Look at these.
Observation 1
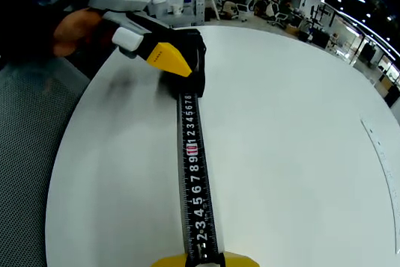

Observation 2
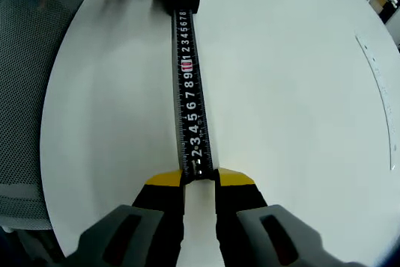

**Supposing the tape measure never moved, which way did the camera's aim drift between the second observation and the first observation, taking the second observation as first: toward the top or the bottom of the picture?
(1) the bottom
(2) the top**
2

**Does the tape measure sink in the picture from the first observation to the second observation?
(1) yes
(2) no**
2

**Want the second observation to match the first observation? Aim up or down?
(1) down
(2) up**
2

